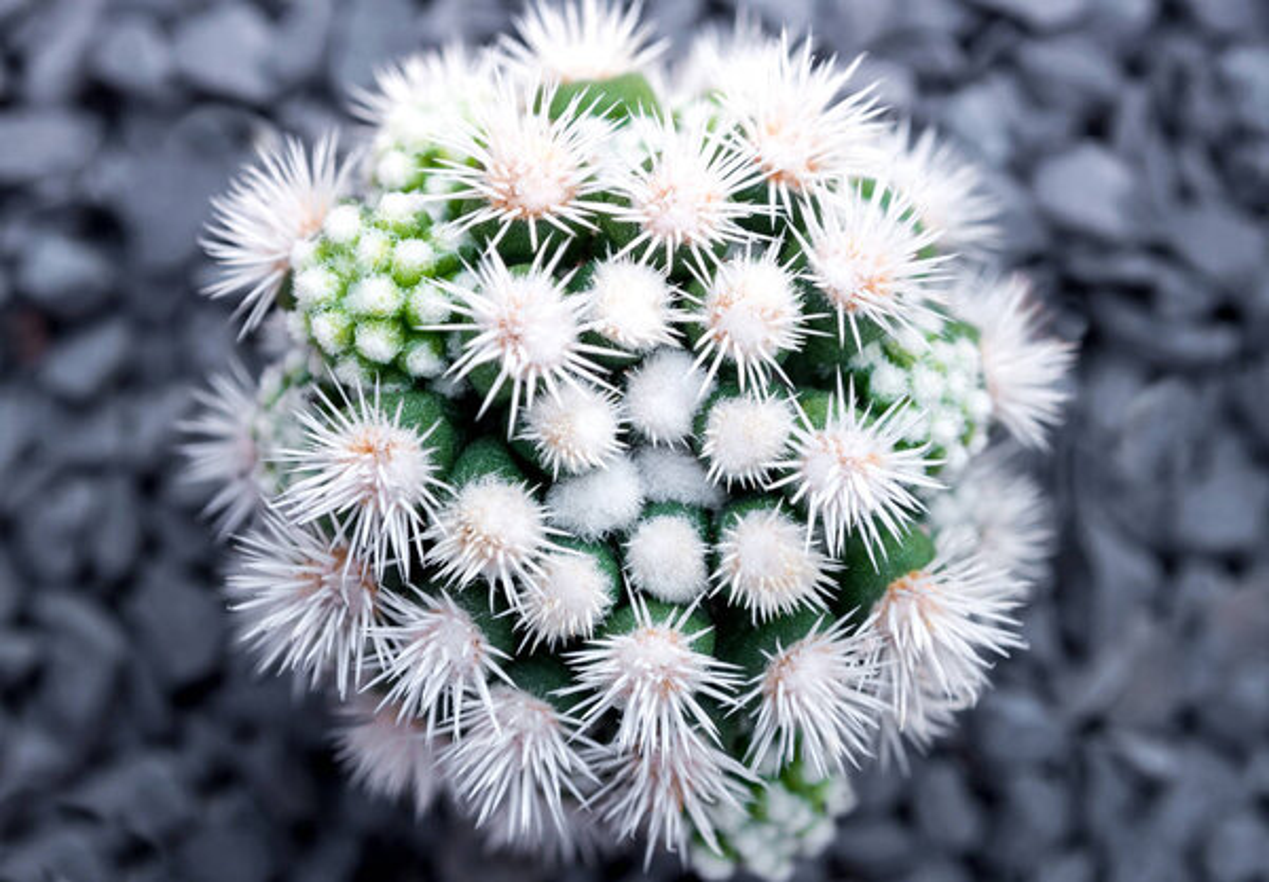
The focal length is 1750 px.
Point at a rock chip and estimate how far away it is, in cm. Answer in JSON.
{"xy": [1088, 191], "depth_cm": 16.1}
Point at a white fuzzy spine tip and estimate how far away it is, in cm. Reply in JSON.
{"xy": [271, 221], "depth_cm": 12.4}
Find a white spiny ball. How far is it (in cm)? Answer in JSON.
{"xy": [574, 428], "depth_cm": 11.2}
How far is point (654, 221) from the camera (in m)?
0.114
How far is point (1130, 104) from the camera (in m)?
0.162
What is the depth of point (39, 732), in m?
0.151
